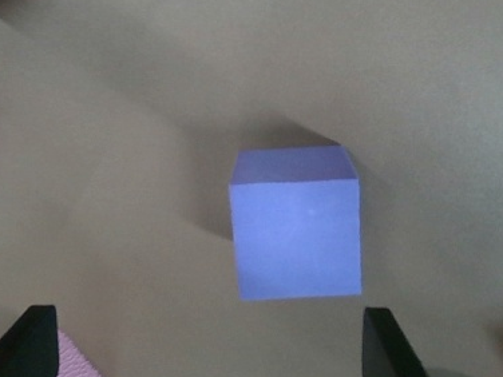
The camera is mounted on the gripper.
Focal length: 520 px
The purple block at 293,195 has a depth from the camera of 0.241 meters.
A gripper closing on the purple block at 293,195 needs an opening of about 0.059 meters.
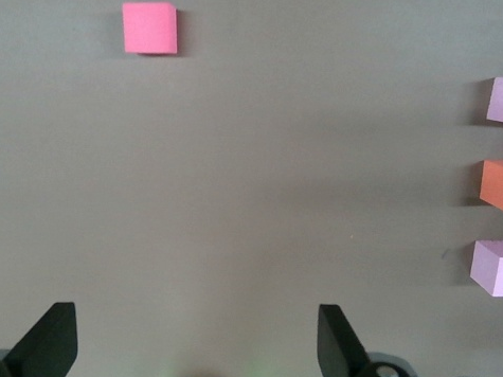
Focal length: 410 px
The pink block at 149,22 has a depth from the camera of 0.517 meters.
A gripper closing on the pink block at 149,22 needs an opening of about 0.066 meters.
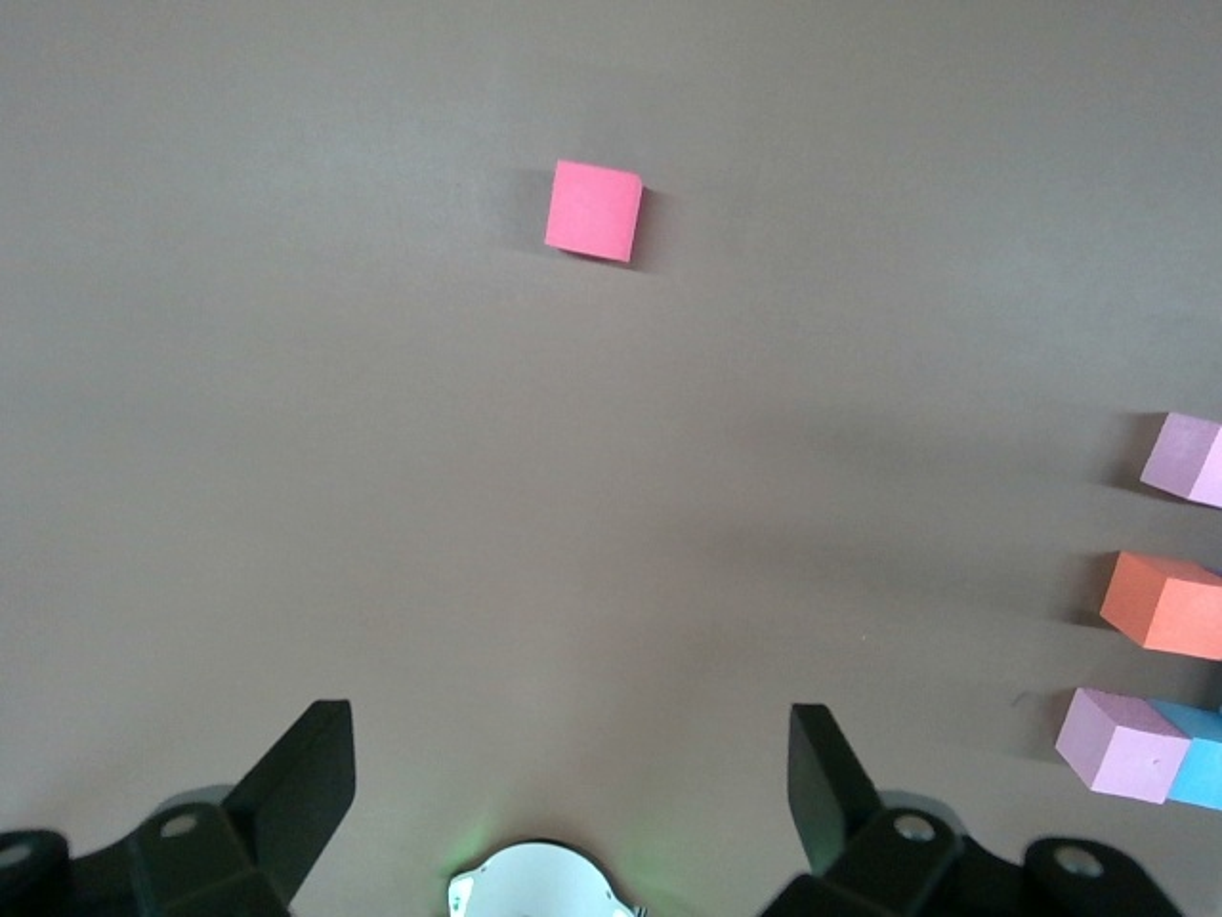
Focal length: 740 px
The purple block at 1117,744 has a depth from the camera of 0.598 meters.
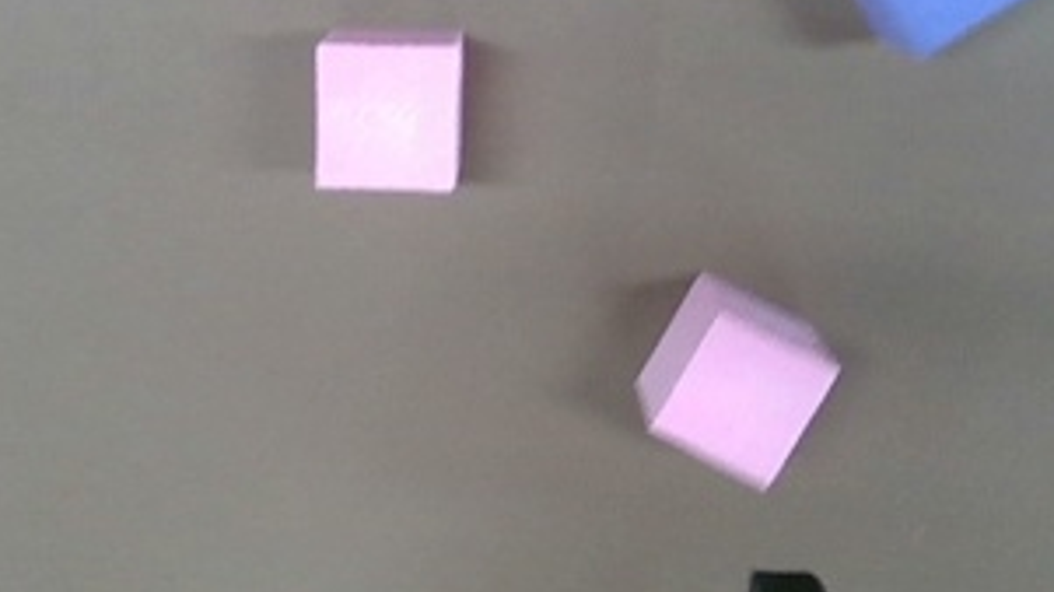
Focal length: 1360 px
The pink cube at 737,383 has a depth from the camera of 0.596 meters.
